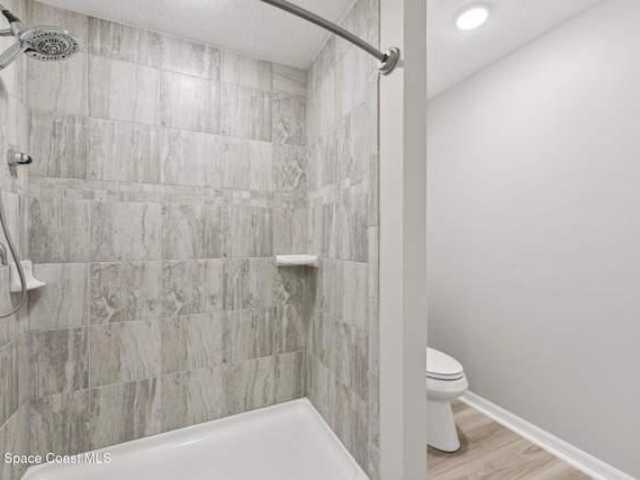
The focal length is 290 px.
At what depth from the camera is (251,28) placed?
4.94 ft

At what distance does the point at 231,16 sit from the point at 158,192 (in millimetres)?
937

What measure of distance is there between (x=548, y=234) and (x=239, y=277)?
1.85 m

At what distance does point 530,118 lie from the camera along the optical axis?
1.86m

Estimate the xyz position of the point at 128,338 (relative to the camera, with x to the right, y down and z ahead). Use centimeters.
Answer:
(-95, 49, 145)

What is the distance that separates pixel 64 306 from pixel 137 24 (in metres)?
1.42

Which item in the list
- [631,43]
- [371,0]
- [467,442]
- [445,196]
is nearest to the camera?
[371,0]

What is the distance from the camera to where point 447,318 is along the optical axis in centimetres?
242

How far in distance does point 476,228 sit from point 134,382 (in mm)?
2360

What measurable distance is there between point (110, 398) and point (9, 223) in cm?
90

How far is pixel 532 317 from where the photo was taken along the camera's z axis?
72.3 inches

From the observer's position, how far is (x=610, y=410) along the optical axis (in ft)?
4.91

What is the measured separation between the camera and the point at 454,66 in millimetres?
2122

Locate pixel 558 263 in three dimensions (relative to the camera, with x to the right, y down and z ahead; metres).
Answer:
(1.39, 0.14, 1.72)

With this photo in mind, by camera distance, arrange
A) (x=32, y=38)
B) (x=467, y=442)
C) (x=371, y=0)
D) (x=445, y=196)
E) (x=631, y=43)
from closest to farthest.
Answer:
(x=32, y=38)
(x=371, y=0)
(x=631, y=43)
(x=467, y=442)
(x=445, y=196)

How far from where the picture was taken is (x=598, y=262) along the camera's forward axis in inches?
61.2

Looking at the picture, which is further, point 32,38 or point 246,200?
point 246,200

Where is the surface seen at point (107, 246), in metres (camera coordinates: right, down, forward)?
(-1.03, 0.03, 1.41)

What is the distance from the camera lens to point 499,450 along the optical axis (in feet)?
5.65

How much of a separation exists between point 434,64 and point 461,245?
135cm

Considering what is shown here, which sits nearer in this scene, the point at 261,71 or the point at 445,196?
the point at 261,71

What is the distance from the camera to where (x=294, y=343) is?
179 centimetres

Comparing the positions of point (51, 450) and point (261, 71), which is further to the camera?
point (261, 71)
